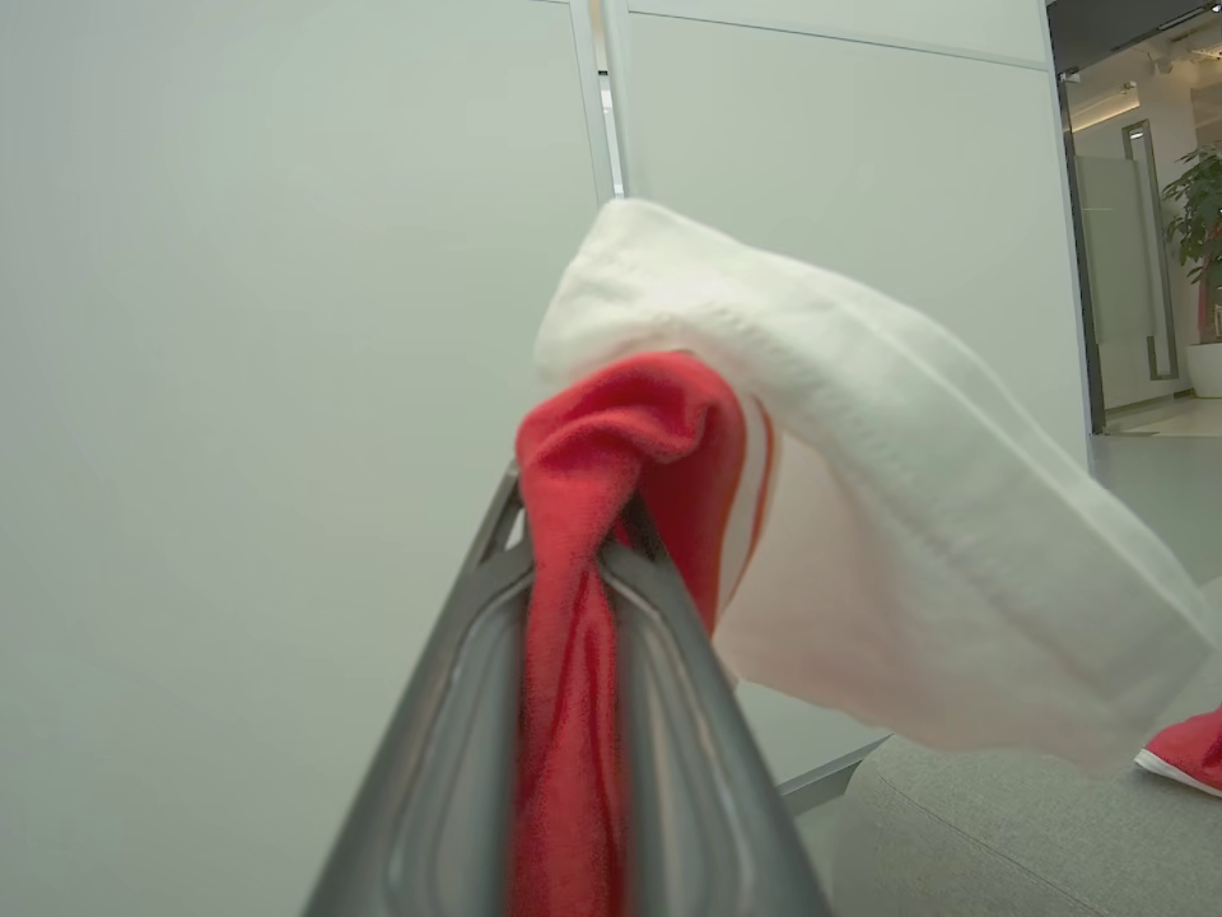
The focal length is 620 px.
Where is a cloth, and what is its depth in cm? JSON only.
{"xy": [964, 606], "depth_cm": 8.4}
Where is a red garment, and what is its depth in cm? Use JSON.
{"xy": [642, 428], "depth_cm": 7.5}
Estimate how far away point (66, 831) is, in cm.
60.0
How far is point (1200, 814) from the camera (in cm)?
40.0
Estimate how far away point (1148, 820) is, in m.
0.410
